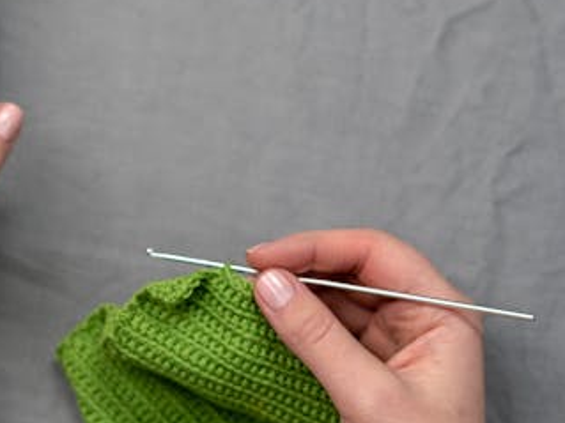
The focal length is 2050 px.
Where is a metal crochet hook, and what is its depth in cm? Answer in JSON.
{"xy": [346, 285], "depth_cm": 76.8}
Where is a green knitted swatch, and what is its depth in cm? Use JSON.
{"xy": [199, 400], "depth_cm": 81.3}
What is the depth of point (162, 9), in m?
0.860
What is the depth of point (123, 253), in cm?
82.9
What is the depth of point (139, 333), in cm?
78.7
